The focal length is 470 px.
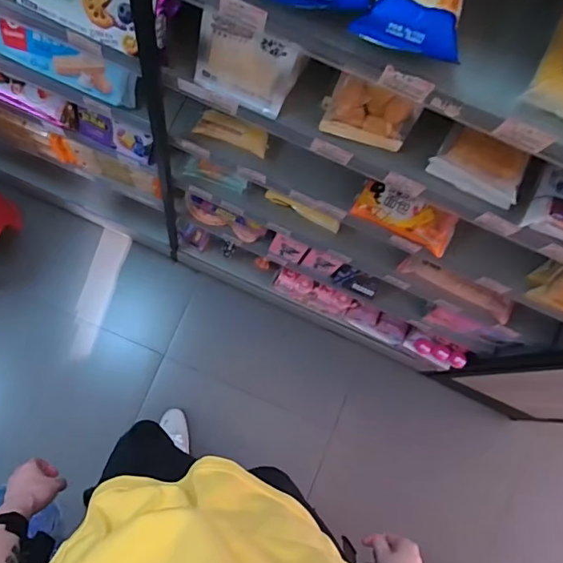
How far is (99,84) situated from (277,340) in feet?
3.636

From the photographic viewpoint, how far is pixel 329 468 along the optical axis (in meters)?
1.846

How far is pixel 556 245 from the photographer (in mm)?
745

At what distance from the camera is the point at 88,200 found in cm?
151.3

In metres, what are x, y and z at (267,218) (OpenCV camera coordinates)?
(-0.036, -0.135, 1.061)

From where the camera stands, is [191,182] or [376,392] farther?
[376,392]

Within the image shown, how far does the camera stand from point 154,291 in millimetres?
1580

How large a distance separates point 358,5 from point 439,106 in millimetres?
142

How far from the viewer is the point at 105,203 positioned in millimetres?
1502

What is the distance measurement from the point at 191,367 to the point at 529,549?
1.465 m

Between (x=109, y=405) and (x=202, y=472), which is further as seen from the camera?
(x=109, y=405)

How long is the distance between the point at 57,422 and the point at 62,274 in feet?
1.646

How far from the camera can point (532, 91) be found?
55.5 cm

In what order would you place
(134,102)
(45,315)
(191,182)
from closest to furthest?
(134,102) < (191,182) < (45,315)

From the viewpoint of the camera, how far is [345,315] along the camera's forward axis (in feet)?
4.926

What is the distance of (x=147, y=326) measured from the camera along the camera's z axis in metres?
1.569

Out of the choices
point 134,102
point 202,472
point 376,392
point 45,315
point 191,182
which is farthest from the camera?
point 376,392

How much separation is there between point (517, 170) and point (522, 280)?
299mm

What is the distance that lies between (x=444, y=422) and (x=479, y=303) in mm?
1016

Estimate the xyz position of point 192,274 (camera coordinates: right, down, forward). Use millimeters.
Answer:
(-309, -21, 1596)

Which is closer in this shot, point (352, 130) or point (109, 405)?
point (352, 130)

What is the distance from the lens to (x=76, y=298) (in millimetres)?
1528

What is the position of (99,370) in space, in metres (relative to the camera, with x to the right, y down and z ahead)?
(-0.619, 0.303, 1.515)
